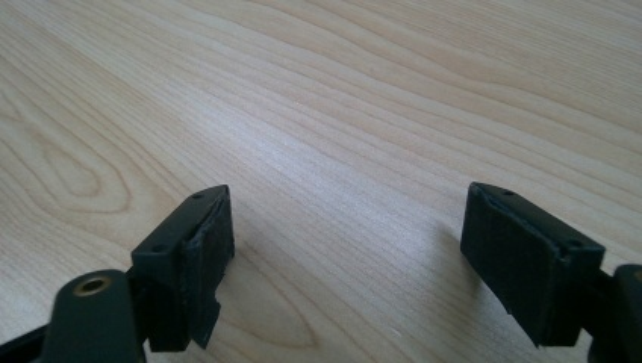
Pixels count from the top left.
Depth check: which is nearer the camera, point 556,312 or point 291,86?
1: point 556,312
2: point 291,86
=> 1
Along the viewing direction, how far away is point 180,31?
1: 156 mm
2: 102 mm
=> 1
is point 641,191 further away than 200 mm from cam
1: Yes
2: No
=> 2
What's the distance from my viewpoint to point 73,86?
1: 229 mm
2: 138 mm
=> 2
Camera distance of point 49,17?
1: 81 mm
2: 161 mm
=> 2
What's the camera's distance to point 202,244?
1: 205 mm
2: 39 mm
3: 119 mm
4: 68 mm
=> 4
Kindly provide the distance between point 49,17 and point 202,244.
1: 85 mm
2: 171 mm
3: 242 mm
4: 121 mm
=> 2
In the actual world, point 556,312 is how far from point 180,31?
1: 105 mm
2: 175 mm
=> 2
